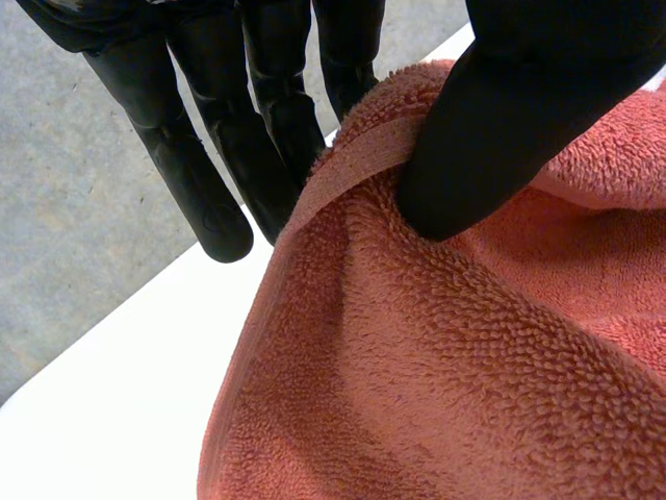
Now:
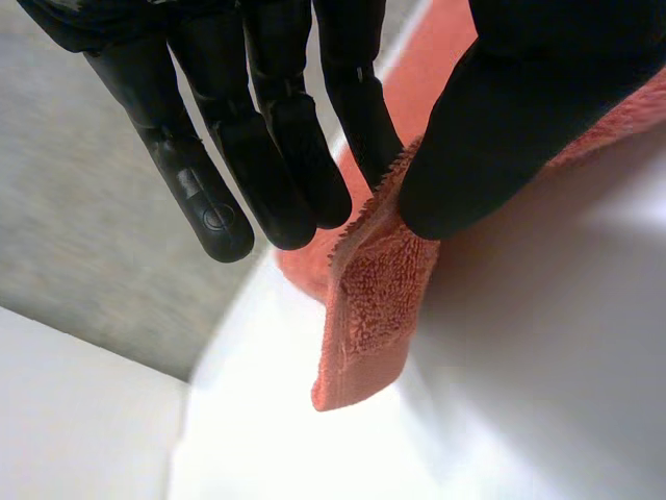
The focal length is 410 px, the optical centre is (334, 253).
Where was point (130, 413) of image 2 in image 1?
out of view
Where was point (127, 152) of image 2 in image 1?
[4, 172]
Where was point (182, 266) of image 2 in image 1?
[27, 297]
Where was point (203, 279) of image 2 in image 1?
[46, 315]
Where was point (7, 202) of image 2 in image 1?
out of view
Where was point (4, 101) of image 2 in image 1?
out of view
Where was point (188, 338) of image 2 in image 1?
[6, 371]
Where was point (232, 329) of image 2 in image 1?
[62, 378]
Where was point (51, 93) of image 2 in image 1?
out of view
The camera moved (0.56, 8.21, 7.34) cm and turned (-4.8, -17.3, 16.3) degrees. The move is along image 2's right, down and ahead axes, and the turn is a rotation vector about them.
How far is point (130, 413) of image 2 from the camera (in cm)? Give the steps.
In image 1: out of view, so can't triangulate
Depth ~ 48.0 cm
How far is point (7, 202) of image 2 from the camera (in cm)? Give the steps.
In image 1: out of view, so can't triangulate
Depth ~ 51.3 cm
